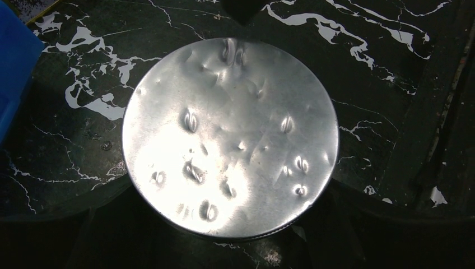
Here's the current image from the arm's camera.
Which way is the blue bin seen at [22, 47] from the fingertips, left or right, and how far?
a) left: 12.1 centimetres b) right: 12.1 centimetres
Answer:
a
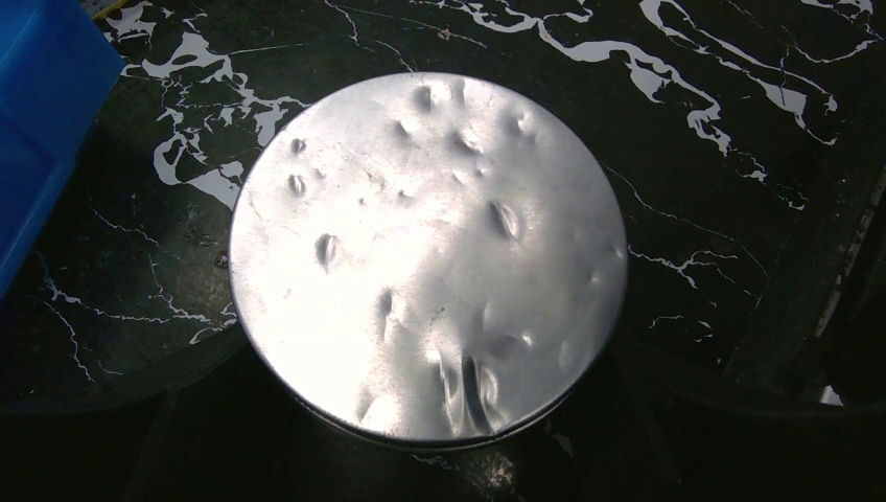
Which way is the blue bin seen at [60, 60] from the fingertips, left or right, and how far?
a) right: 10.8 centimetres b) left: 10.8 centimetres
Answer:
b
